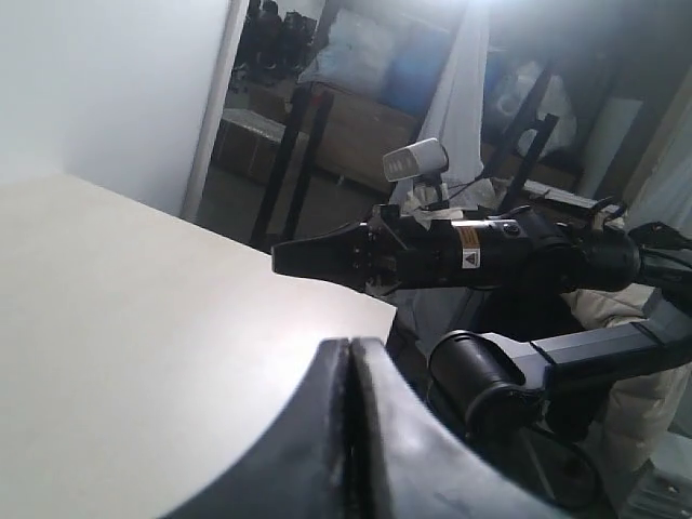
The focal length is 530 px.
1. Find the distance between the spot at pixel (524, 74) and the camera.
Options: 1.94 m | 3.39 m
3.39 m
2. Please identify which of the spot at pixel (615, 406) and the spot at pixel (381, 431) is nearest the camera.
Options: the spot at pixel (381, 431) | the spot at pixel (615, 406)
the spot at pixel (381, 431)
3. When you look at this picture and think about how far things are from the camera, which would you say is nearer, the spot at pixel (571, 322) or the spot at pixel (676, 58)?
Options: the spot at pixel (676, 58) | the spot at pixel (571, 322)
the spot at pixel (571, 322)
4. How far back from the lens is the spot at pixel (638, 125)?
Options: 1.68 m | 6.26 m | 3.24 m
3.24 m
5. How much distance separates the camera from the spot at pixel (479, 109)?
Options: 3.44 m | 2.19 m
2.19 m
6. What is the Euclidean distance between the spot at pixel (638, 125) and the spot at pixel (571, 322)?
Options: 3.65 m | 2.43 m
2.43 m
